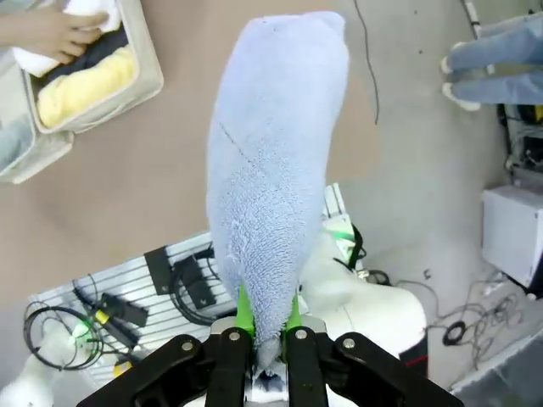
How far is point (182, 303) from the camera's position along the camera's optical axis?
31.15 inches

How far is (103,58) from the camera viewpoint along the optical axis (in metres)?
0.43

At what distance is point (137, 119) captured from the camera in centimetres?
53.9

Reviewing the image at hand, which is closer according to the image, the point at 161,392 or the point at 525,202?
the point at 161,392

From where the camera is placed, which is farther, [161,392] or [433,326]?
[433,326]

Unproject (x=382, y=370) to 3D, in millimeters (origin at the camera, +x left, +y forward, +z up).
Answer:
(-39, 94, -57)

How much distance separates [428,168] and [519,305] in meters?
1.74

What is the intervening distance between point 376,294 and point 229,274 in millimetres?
389

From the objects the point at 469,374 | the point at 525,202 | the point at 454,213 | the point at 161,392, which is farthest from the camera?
the point at 469,374

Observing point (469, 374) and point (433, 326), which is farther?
point (469, 374)

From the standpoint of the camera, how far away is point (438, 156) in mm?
1577

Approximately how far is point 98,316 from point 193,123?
64.3 centimetres

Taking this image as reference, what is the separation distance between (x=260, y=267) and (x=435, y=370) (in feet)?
8.82

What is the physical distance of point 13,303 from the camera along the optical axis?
2.035ft

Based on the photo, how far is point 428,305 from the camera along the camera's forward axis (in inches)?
72.67

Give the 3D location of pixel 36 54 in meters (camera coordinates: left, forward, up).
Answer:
(0.392, 0.354, 0.260)

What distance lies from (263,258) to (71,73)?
1.742 feet

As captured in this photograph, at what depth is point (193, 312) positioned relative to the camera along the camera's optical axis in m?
0.81

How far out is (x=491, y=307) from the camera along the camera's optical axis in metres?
1.94

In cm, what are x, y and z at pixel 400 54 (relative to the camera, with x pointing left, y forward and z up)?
(-68.9, 140.6, 83.8)

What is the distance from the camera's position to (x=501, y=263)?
5.193 feet

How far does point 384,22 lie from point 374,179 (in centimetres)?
87.2

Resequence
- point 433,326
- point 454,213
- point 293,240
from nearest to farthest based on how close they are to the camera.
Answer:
point 293,240 < point 454,213 < point 433,326
